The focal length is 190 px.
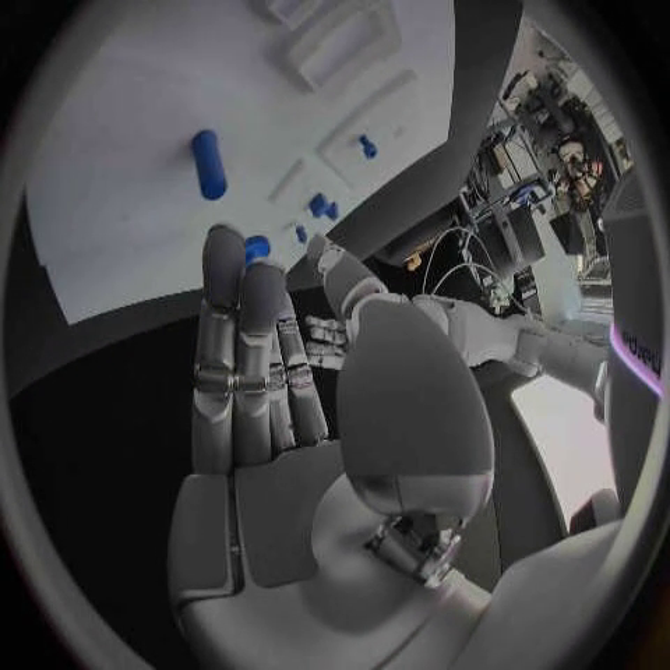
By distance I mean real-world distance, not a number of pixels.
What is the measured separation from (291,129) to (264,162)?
1.32 inches

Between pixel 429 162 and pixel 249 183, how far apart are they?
30.3 cm

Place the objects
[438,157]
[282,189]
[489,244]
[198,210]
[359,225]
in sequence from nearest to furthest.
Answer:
[198,210] < [282,189] < [438,157] < [359,225] < [489,244]

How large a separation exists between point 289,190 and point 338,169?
0.198 feet

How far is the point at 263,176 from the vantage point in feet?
0.478

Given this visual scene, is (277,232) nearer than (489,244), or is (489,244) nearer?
(277,232)

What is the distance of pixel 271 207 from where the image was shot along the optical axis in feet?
0.631

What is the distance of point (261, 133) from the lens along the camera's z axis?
0.345ft

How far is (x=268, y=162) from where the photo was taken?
13.5cm

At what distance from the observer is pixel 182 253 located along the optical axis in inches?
6.34

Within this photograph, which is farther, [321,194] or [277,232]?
[277,232]

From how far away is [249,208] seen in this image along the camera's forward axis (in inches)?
6.79

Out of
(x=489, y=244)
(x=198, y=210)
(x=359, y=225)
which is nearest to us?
(x=198, y=210)

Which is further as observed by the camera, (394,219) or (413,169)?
(394,219)

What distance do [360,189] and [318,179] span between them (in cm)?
9.2

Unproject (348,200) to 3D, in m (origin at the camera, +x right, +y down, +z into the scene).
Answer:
(0.030, -0.169, 0.266)

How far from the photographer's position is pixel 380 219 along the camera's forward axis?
416 millimetres

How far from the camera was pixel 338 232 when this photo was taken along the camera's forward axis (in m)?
0.373

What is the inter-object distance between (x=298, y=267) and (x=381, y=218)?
22.5 centimetres

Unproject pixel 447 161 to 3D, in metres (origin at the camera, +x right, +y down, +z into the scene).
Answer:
(0.228, -0.269, 0.262)

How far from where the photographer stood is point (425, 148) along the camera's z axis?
0.205 meters

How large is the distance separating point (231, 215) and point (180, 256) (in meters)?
0.069

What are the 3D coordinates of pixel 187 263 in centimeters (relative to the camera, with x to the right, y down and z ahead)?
(-16.9, -6.8, 18.0)
